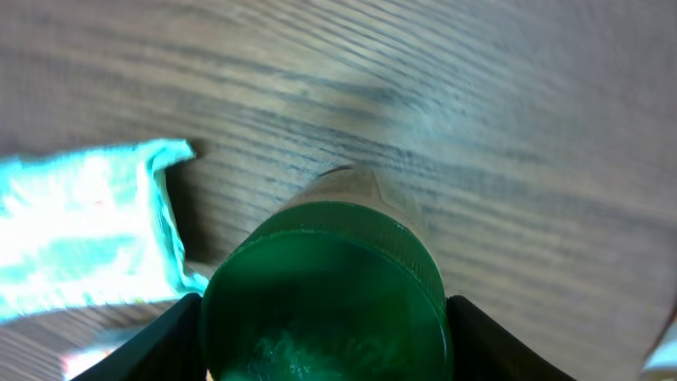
For the pale green printed pouch to be centred across the width of the image, it must move to the right.
Horizontal move in the image needed to bring the pale green printed pouch to the green-lidded jar: right.
versus the pale green printed pouch, the green-lidded jar in camera depth: closer
